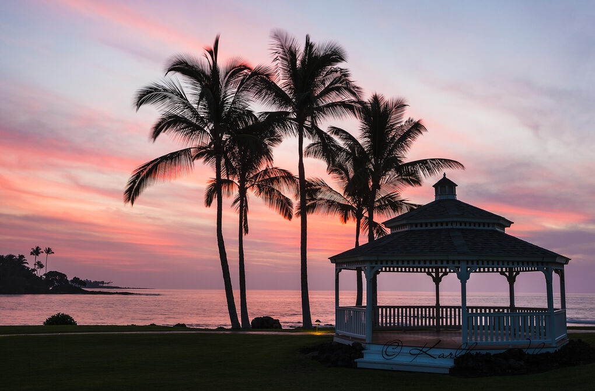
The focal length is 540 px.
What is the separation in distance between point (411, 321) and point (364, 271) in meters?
6.27

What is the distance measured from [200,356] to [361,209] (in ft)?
75.2

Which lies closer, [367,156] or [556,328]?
[556,328]

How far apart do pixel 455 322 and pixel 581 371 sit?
9380 mm

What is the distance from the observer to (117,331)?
27.1 metres

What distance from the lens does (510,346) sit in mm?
16625

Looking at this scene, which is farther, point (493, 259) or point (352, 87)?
point (352, 87)

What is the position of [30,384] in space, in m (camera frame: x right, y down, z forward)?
(-6.72, 4.74, 13.61)

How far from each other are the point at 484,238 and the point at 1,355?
16.9m

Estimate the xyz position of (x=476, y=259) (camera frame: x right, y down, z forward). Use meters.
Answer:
(5.54, 1.98, 16.77)

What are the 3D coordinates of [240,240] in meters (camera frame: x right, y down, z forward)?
(-3.46, 2.72, 32.62)

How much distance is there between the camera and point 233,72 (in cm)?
3159

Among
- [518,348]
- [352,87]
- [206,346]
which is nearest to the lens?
[518,348]

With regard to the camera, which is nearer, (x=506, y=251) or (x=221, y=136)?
(x=506, y=251)

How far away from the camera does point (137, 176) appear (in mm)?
28969

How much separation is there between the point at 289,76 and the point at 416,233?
14484mm

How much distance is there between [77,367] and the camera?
52.6 ft

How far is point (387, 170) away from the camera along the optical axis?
32.8 meters

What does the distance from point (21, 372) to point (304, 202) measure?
17742mm

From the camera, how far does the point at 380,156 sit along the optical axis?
33.1 m

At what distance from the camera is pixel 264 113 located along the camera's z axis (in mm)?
29828

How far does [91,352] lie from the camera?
19.0 meters

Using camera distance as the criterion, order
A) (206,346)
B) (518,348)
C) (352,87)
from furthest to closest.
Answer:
(352,87) → (206,346) → (518,348)
